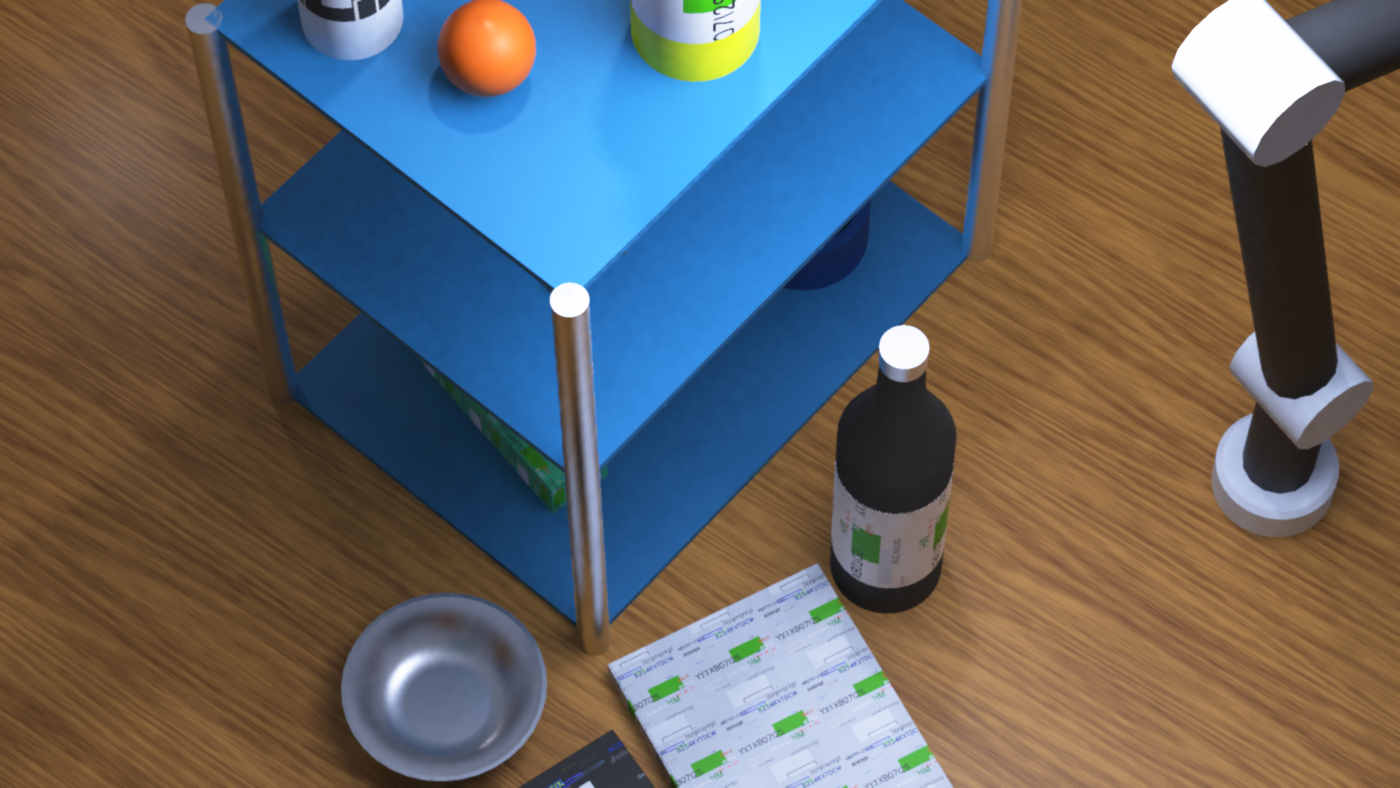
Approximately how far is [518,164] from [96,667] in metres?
0.562

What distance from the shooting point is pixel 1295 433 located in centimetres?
246.1

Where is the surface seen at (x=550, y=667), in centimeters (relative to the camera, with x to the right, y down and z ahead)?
(-10.0, 18.3, 255.7)

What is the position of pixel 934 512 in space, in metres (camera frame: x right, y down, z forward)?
(0.151, 0.076, 2.463)

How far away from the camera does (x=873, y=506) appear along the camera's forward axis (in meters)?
2.440

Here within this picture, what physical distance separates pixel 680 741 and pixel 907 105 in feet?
1.451

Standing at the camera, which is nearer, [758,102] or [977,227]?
[758,102]

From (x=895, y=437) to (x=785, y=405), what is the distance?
0.266 meters

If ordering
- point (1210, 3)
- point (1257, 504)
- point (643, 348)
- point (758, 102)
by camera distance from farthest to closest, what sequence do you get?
point (1210, 3)
point (1257, 504)
point (643, 348)
point (758, 102)

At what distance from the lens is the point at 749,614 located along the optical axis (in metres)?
2.555

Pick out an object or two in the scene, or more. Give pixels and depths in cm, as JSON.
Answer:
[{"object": "bowl", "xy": [444, 686], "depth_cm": 254.7}, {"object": "ball", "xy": [486, 48], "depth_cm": 218.0}]

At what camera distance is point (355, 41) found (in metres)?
2.222

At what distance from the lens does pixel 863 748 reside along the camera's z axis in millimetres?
2509

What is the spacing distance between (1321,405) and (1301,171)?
0.344 metres

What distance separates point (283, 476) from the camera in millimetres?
2627

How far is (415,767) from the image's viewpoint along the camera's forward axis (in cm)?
250.5

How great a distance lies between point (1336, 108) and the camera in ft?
6.763

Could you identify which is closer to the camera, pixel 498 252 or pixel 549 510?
pixel 498 252
